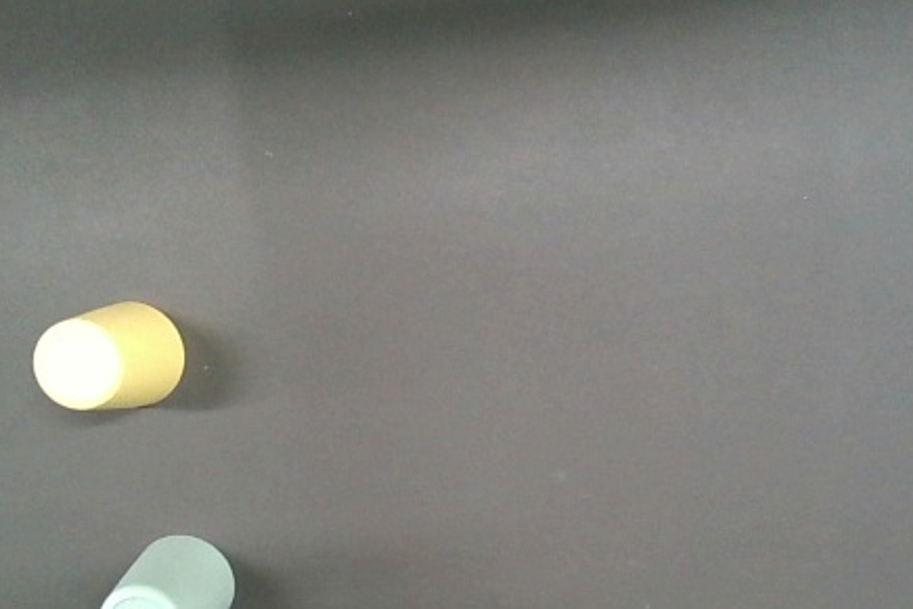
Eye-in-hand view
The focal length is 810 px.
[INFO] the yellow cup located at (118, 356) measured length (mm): 100
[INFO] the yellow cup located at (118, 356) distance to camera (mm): 507
